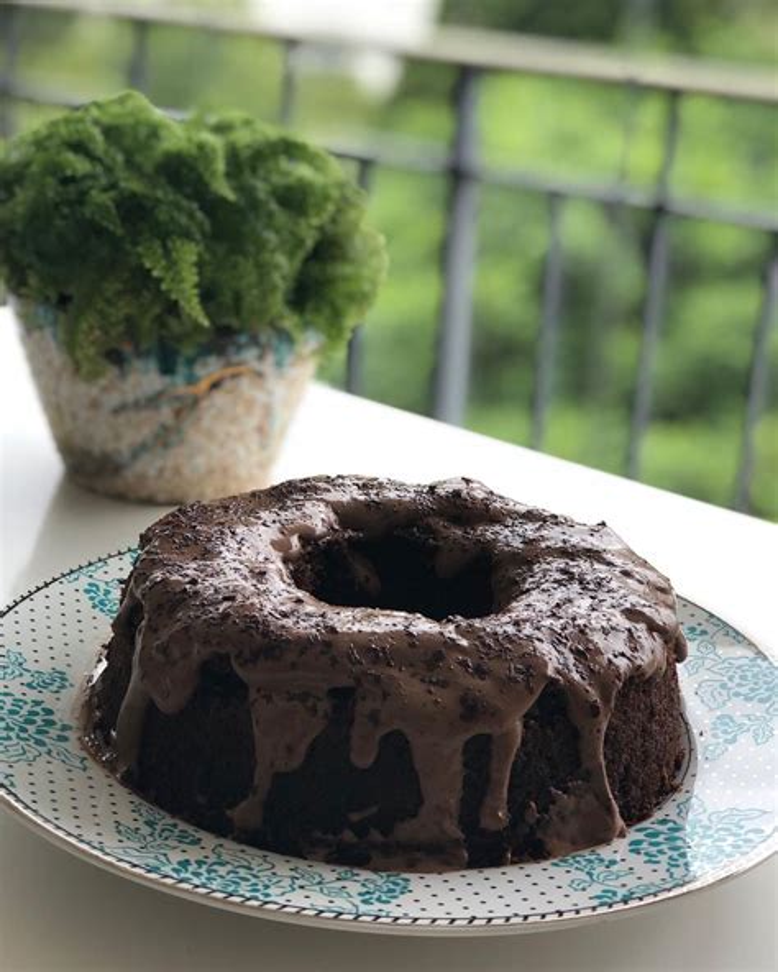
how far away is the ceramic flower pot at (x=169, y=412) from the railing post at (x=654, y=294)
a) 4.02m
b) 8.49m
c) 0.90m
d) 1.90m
c)

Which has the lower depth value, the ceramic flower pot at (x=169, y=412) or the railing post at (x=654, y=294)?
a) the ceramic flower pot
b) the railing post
a)

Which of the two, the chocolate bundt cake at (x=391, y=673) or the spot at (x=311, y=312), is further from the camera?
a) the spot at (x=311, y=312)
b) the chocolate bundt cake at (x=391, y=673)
a)

